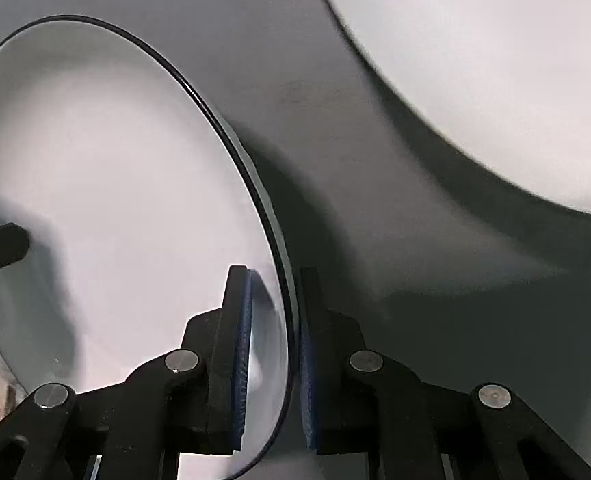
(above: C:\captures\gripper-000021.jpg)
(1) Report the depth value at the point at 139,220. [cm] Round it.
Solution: 13
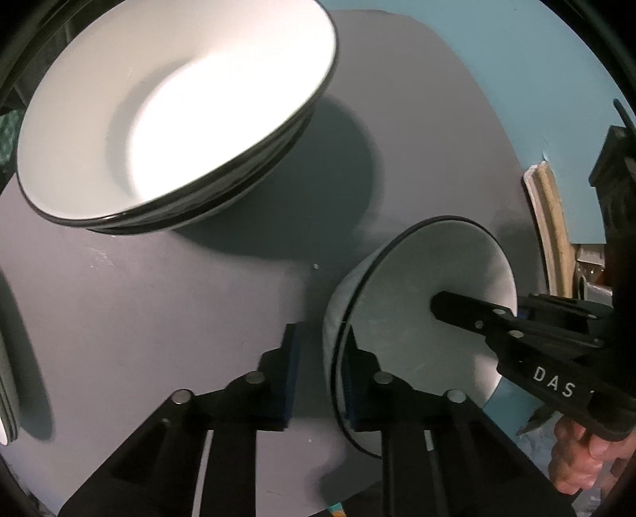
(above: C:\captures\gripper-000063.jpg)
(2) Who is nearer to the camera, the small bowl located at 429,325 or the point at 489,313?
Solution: point at 489,313
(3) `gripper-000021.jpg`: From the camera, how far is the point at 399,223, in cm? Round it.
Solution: 14
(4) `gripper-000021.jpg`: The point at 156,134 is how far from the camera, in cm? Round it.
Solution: 12
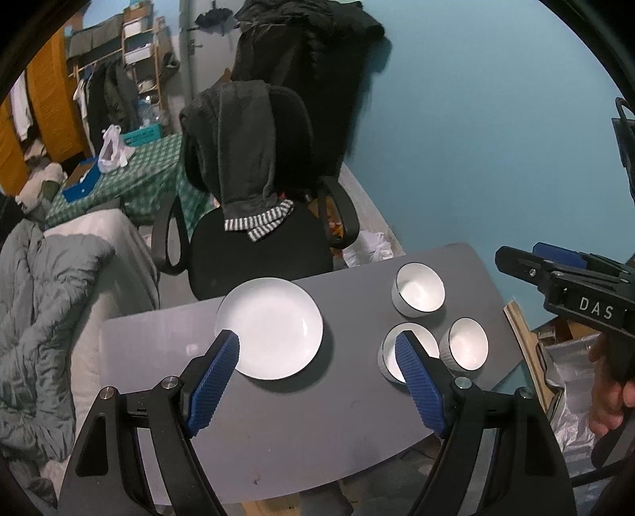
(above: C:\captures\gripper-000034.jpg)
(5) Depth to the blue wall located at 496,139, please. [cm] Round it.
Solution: 41
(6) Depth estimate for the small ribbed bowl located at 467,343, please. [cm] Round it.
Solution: 42
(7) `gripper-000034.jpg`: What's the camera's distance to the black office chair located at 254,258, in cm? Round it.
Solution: 74
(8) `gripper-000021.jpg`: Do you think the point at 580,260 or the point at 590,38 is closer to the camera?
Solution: point at 590,38
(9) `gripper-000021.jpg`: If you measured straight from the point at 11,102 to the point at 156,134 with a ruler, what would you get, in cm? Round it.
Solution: 7
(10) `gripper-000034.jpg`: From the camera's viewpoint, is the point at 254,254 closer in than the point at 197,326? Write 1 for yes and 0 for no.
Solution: 0
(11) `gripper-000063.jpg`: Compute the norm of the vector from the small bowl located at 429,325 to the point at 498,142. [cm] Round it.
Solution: 21
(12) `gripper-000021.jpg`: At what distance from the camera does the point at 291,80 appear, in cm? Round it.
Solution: 14
